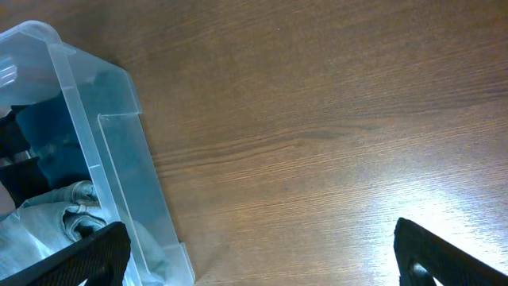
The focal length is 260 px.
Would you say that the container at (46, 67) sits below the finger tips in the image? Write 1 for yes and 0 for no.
0

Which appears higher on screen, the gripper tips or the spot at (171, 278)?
the gripper tips

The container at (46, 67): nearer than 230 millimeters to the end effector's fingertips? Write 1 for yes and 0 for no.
0

